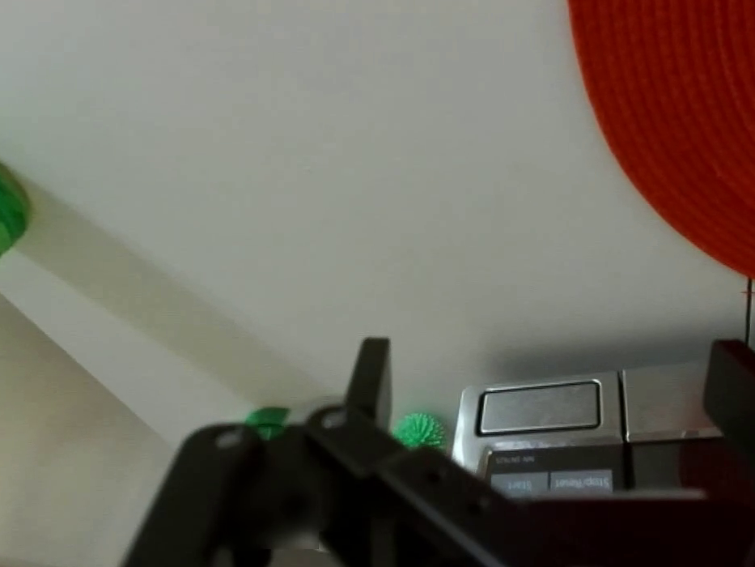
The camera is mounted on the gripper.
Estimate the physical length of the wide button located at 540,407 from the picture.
The actual length of the wide button located at 540,407 is close to 2.5 inches.
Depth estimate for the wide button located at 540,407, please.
The camera sees the wide button located at 540,407 at a depth of 12.1 inches.
